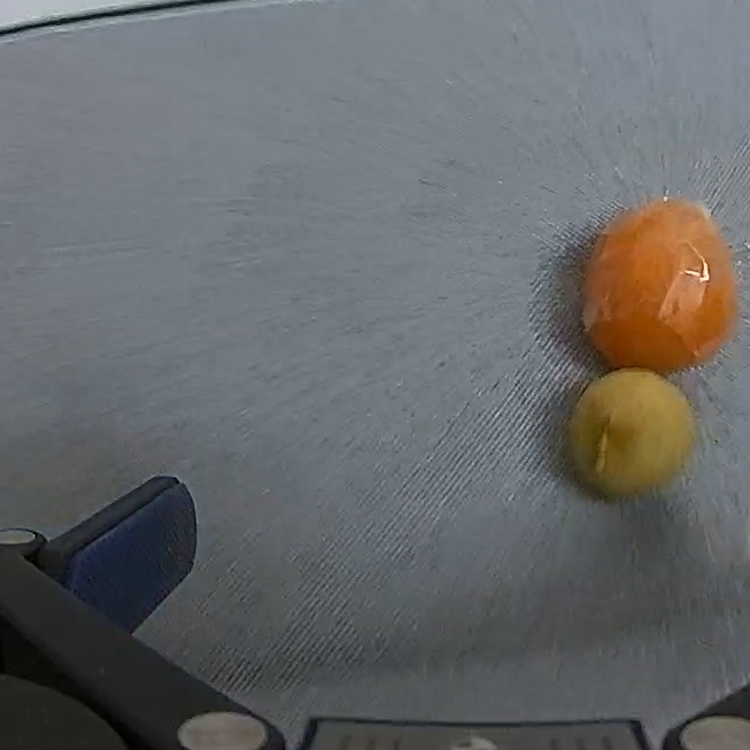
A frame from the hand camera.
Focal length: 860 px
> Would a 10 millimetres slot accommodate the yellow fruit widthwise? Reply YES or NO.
NO
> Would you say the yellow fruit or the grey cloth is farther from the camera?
the grey cloth
